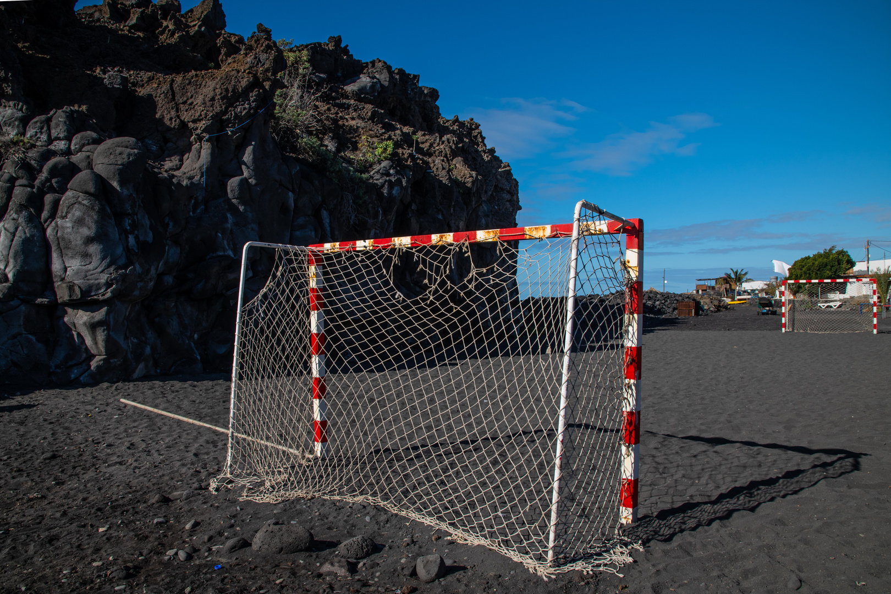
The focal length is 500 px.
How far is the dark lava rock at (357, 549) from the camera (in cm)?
284.6
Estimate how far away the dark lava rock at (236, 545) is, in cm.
292.6
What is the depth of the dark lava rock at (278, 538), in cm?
288.3
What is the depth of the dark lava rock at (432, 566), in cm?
260.4
